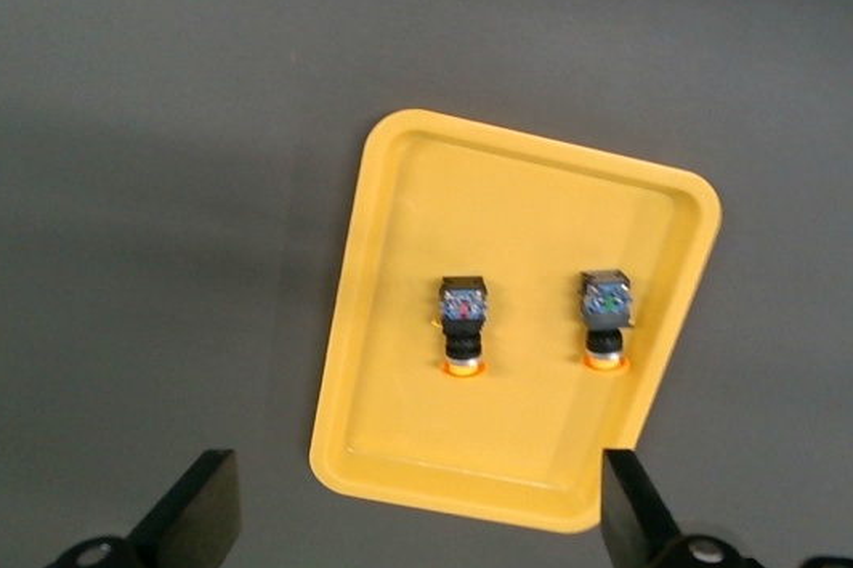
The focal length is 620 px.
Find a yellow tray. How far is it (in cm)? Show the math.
Location: (525, 210)
Edges: (338, 291), (665, 367)
Apparent size = √((665 − 338)² + (367 − 291)²) = 336 px
True size ≈ 26.4 cm
Distance = focal length × true size / apparent size = 620 × 26.4 / 336 = 48.7 cm
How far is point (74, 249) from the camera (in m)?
0.490
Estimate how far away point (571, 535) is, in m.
0.585
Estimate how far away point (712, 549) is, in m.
0.103
